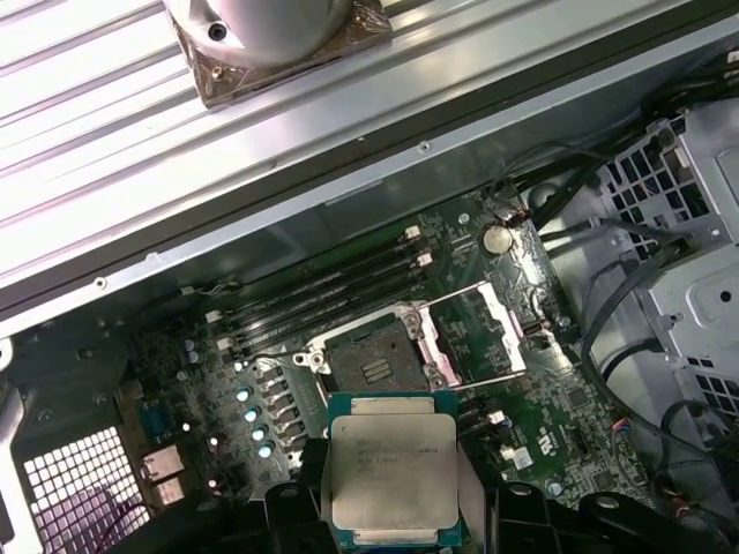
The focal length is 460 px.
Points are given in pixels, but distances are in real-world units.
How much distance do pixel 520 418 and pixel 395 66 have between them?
11.04 inches

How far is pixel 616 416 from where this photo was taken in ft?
1.031

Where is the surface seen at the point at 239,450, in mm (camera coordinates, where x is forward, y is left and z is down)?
(317, 88, 117)

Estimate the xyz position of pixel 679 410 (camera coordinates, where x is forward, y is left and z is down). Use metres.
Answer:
(0.301, -0.208, 0.085)

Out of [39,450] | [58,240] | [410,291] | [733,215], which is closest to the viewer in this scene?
[39,450]

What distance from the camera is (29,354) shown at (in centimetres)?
20.0

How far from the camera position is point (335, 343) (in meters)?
0.320

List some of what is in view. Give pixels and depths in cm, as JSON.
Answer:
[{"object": "cpu cover", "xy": [476, 328], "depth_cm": 32.1}]

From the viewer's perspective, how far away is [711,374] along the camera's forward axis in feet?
0.995

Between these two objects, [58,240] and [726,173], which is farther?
[58,240]

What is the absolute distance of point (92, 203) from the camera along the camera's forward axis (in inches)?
14.01

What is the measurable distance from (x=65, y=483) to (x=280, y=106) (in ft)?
0.939

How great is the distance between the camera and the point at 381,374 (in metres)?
0.317

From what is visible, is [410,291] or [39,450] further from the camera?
[410,291]

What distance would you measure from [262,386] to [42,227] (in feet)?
0.711

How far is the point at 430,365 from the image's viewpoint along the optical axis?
31.5 centimetres

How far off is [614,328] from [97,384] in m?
0.341

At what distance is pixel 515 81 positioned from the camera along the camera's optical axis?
18.0 cm
